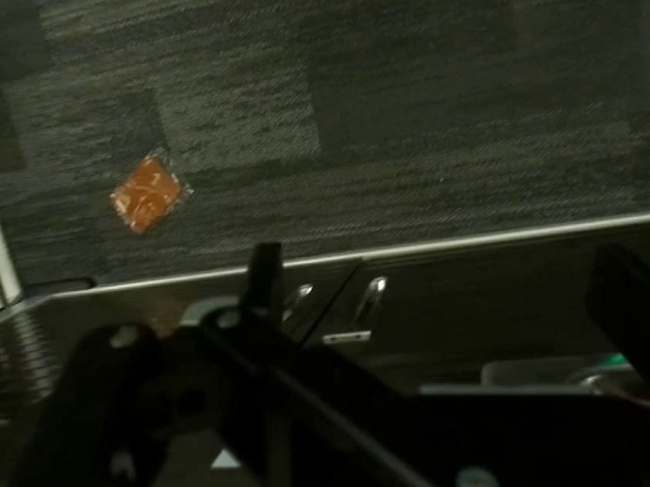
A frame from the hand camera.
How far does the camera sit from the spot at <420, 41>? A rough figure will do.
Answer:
93 cm
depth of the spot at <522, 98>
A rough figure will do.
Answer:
90 cm
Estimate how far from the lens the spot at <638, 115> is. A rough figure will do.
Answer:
86 cm
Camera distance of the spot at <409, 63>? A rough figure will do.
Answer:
94 cm
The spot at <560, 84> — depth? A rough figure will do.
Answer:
88 cm
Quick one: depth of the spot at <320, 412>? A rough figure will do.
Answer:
8 cm
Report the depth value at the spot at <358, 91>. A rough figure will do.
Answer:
97 cm
